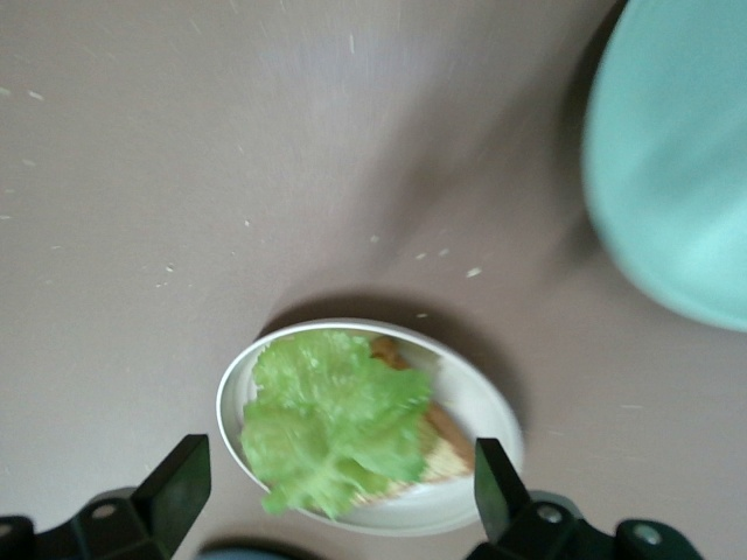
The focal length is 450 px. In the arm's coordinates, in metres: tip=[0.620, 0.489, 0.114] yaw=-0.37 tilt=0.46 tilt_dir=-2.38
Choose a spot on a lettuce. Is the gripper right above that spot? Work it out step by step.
Lettuce: at (333, 431)
Where the gripper would land: (396, 285)
Offset right in the picture ≈ -0.036 m
Offset up in the picture ≈ -0.098 m
Picture right, in the arm's axes = (cos(yaw), sin(yaw)) = (cos(-0.37), sin(-0.37)) = (0.932, -0.362)
Picture up, in the arm's axes = (-sin(yaw), cos(yaw)) = (0.362, 0.932)
Move = offset right · picture right + offset up · picture up = -0.036 · (0.932, -0.362) + (-0.098) · (0.362, 0.932) = (-0.069, -0.078) m
Target = tip + move = (0.620, 0.489) + (-0.069, -0.078) = (0.551, 0.411) m
Length of the move = √((-0.069)² + (-0.078)²) = 0.104 m
Lined up (within 0.02 m)? 0.104 ≥ 0.02, so no
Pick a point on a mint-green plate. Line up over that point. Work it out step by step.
Mint-green plate: at (665, 137)
Where the gripper would land: (396, 285)
Offset right in the picture ≈ 0.117 m
Offset up in the picture ≈ 0.091 m
Picture right, in the arm's axes = (cos(yaw), sin(yaw)) = (cos(-0.37), sin(-0.37)) = (0.932, -0.362)
Picture up, in the arm's axes = (-sin(yaw), cos(yaw)) = (0.362, 0.932)
Move = offset right · picture right + offset up · picture up = 0.117 · (0.932, -0.362) + 0.091 · (0.362, 0.932) = (0.142, 0.042) m
Target = tip + move = (0.620, 0.489) + (0.142, 0.042) = (0.762, 0.531) m
Length of the move = √(0.142² + 0.042²) = 0.148 m
Lined up before moving (within 0.02 m)? 0.148 ≥ 0.02, so no
